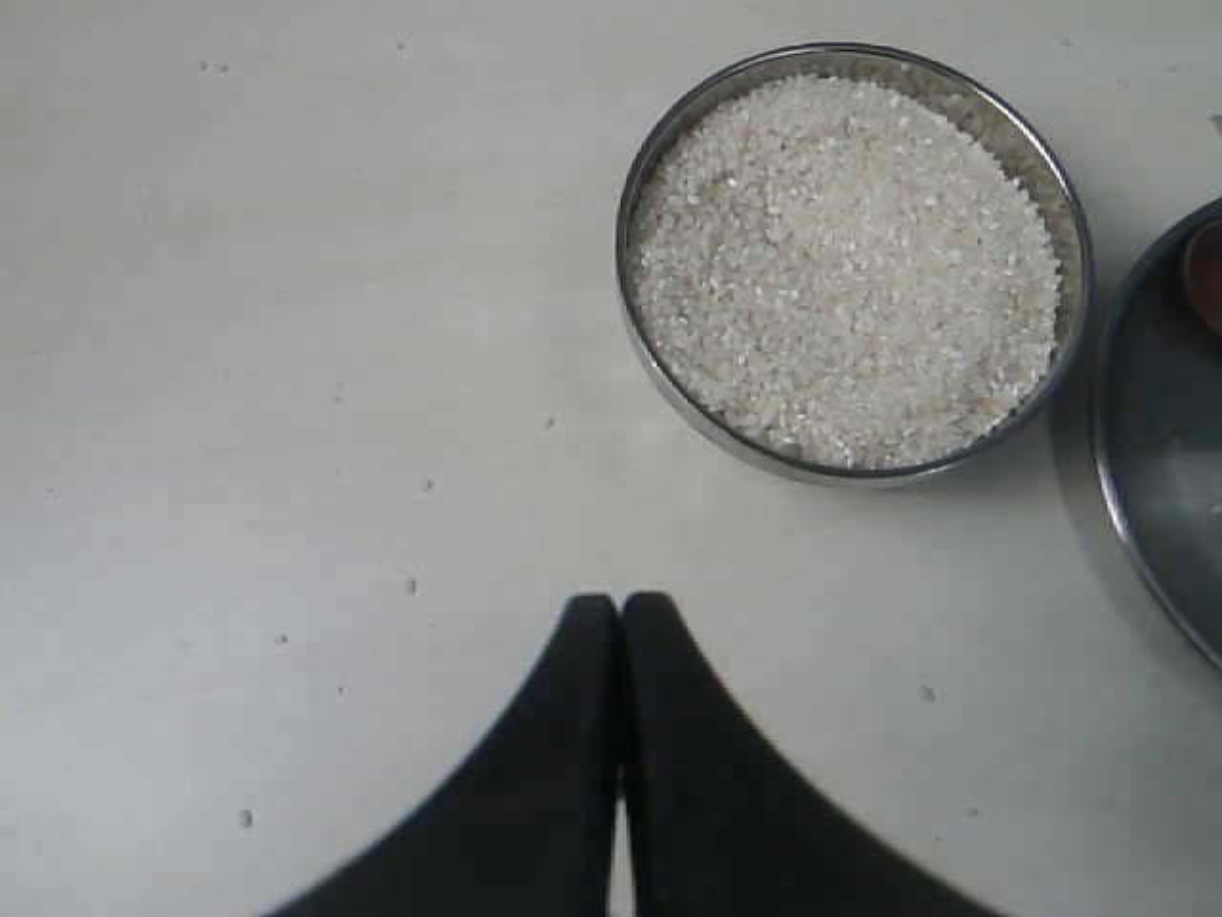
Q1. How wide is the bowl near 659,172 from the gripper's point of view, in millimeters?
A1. About 137 mm across.

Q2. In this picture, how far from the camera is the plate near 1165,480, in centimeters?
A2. Somewhere near 31.5 cm.

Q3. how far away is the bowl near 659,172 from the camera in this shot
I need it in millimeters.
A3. Estimated at 293 mm.

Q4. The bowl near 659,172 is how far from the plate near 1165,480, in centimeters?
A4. The distance is about 19.6 cm.

